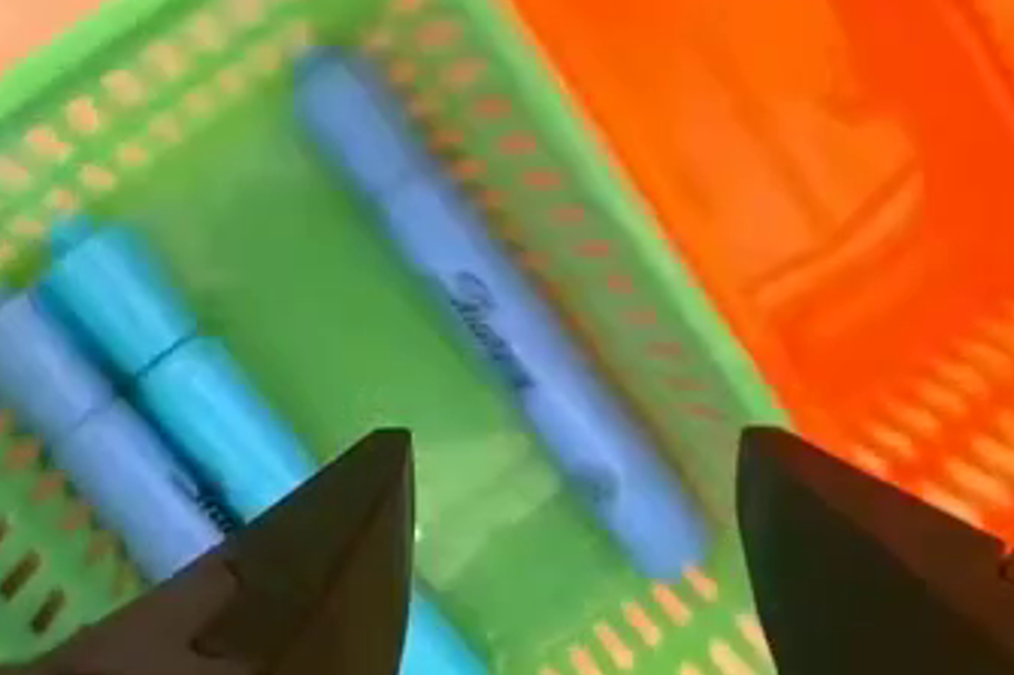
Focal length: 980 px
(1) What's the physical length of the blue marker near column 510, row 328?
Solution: around 11.8 cm
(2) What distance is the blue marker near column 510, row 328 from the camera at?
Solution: around 18.1 cm
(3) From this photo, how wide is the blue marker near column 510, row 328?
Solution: around 1.6 cm
